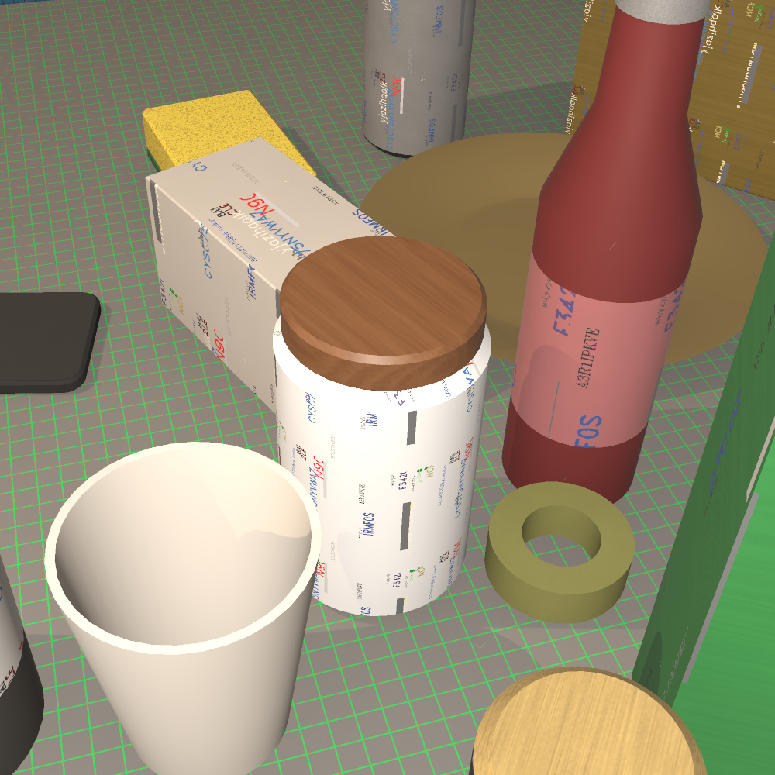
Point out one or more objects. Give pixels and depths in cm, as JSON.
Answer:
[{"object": "cup", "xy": [191, 582], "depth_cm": 39.8}]

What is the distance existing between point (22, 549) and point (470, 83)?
0.471m

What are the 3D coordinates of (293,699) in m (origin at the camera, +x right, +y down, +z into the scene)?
(-0.035, 0.115, 0.406)

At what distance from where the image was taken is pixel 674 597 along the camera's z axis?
339mm

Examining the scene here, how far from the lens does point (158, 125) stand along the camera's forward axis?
2.134 feet

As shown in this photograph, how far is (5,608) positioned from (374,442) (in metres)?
0.130

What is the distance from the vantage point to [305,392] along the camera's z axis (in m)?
0.361

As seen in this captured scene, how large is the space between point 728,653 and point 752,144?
1.474ft

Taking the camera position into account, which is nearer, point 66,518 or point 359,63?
point 66,518

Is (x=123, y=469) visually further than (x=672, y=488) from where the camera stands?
No

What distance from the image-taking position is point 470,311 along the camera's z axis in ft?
1.189

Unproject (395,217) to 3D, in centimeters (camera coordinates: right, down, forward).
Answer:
(0.5, -9.5, 61.8)

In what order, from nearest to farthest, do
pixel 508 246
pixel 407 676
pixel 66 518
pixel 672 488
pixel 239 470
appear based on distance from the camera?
pixel 66 518
pixel 239 470
pixel 407 676
pixel 672 488
pixel 508 246

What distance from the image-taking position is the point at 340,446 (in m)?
0.368

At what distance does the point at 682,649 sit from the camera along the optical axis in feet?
0.997

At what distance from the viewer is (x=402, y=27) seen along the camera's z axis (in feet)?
2.074

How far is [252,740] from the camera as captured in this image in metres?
0.366

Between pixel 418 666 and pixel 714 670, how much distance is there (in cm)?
15.3
